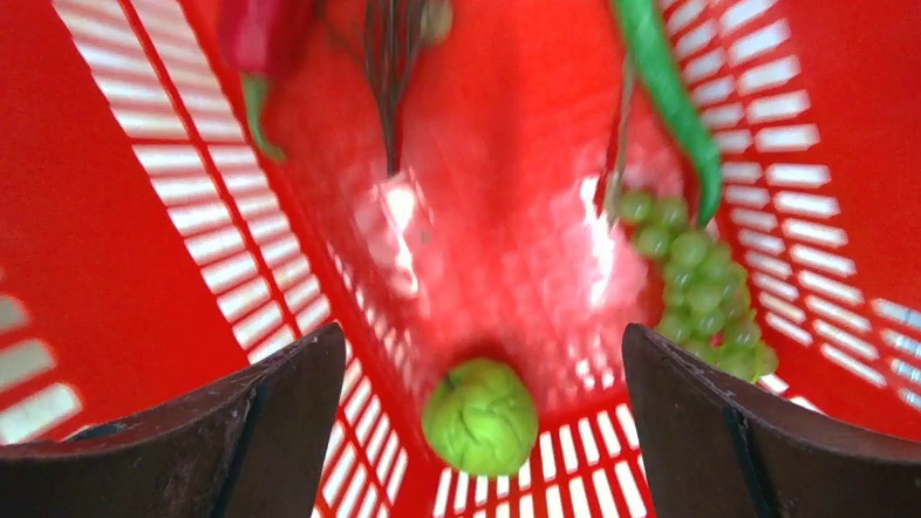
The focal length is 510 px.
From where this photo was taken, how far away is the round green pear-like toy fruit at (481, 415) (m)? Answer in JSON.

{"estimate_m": 0.290}

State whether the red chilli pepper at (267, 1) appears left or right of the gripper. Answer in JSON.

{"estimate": "left"}

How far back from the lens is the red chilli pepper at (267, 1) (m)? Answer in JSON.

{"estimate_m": 0.269}

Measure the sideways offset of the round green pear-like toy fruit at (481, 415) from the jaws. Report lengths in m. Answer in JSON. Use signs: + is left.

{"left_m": 0.005}

